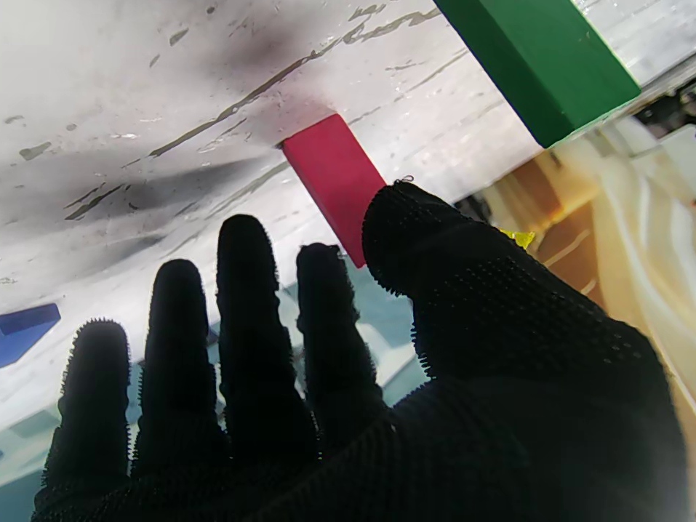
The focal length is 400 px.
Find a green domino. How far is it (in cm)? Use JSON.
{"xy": [537, 65], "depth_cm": 6.3}
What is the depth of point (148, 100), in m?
0.07
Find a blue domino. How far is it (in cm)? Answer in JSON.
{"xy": [9, 341], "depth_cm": 12.8}
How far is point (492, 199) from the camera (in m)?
1.22
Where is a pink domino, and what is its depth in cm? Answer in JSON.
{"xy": [334, 181], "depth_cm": 11.2}
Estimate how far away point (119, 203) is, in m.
0.09
